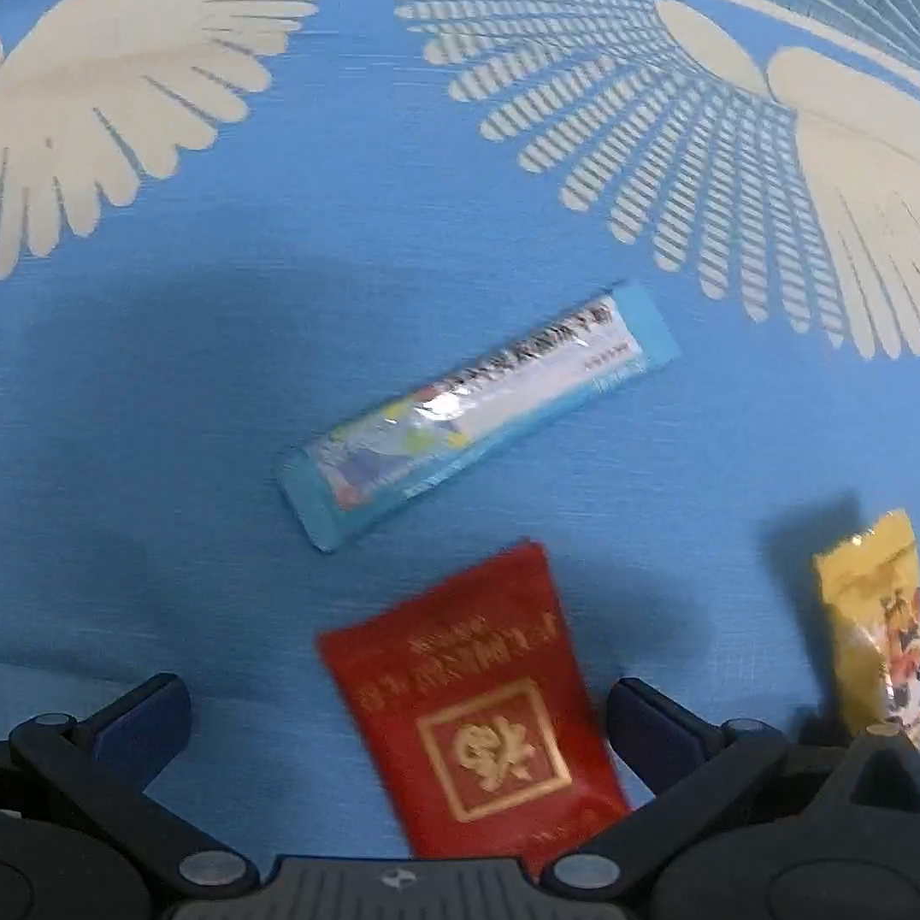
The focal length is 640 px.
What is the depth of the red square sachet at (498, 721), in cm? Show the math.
Real size ≈ 5.1 cm
Opposite edges: (382, 776), (582, 683)
Size in pixels = √((582 - 382)² + (776 - 683)²) = 221 px
Depth = focal length · real size / size in pixels = 640 · 5.1 / 221 = 14.8 cm
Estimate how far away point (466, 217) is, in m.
0.156
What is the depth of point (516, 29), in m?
0.161
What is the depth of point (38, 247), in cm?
15.4
